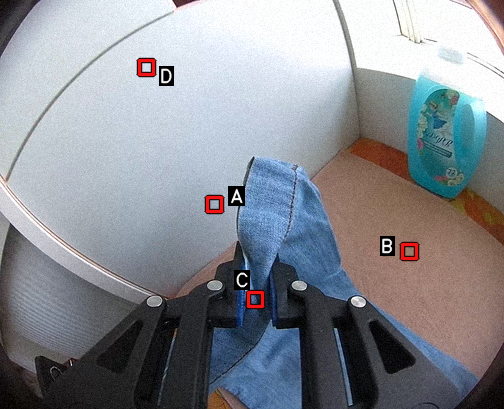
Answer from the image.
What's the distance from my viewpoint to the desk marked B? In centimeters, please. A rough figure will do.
23 cm

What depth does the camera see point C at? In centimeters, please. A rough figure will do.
9 cm

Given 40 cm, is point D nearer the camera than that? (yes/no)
yes

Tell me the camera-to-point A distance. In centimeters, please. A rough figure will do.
30 cm

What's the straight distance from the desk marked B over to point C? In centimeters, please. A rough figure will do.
28 cm

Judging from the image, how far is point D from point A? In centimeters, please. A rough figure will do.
22 cm

